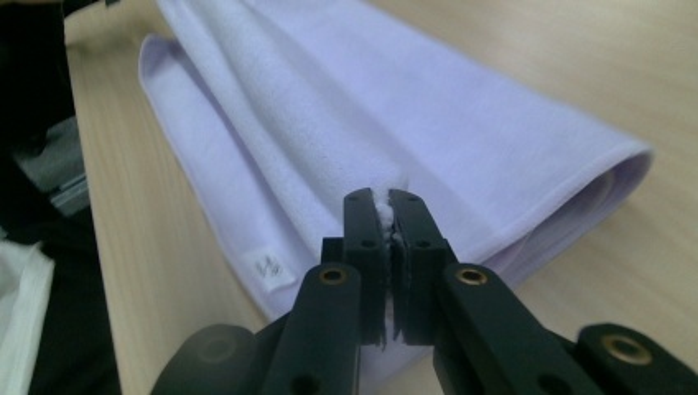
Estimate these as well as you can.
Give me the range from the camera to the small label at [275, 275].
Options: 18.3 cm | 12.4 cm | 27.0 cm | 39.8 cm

18.3 cm

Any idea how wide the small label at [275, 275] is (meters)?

0.014 m

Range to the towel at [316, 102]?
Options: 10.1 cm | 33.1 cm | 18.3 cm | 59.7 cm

18.3 cm

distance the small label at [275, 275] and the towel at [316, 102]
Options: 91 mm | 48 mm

91 mm

